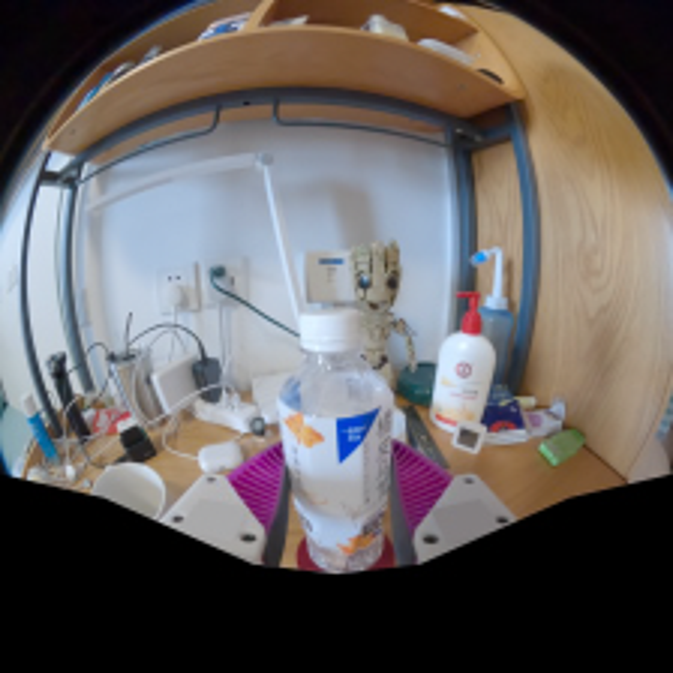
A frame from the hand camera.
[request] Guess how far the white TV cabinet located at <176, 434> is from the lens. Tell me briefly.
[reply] I'd need a view that shows the white TV cabinet, and this one doesn't.
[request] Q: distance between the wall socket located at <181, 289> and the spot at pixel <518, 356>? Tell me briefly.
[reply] My estimate is 60.9 centimetres.
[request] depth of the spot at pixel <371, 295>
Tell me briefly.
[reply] Approximately 33.1 centimetres.
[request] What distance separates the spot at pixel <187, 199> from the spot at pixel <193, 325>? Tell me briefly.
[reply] Somewhere around 23.3 centimetres.
